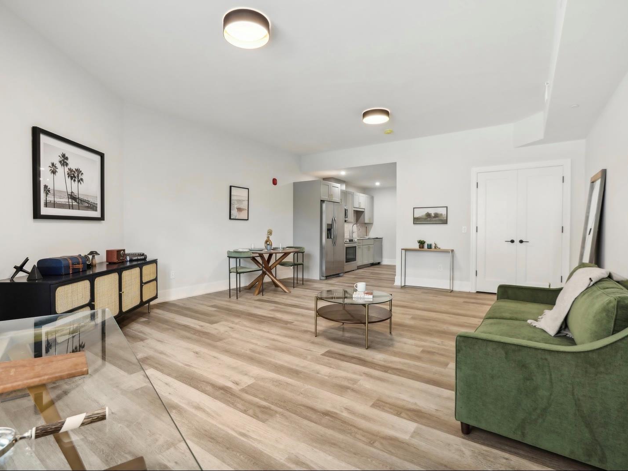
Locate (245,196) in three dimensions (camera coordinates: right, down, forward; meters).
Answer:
(-1.32, -0.74, 6.22)

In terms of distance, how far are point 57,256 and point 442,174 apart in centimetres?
585

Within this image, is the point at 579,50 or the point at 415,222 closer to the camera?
the point at 579,50

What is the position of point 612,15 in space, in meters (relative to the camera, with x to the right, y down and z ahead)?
(1.87, -1.38, 2.15)

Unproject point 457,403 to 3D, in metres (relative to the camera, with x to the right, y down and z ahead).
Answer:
(0.76, 0.90, 1.80)

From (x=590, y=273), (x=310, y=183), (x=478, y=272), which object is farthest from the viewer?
(x=310, y=183)

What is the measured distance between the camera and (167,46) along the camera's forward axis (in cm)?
305

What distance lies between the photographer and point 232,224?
5.96m

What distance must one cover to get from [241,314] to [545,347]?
336cm

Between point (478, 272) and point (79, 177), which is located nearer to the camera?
point (79, 177)

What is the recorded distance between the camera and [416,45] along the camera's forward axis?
10.2 feet

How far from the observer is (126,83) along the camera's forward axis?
3.83 metres

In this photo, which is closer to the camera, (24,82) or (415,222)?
(24,82)

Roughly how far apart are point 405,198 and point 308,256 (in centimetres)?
242

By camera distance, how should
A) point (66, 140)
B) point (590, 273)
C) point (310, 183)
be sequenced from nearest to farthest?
1. point (590, 273)
2. point (66, 140)
3. point (310, 183)

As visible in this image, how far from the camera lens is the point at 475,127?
566 cm

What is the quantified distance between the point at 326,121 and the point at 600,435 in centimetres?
475

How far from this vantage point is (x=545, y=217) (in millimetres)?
5341

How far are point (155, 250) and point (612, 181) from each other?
5.53 meters

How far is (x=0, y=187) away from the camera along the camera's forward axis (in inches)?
98.2

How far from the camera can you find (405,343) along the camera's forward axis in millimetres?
3210

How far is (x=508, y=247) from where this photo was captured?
5570 millimetres

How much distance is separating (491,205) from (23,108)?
6.29 m
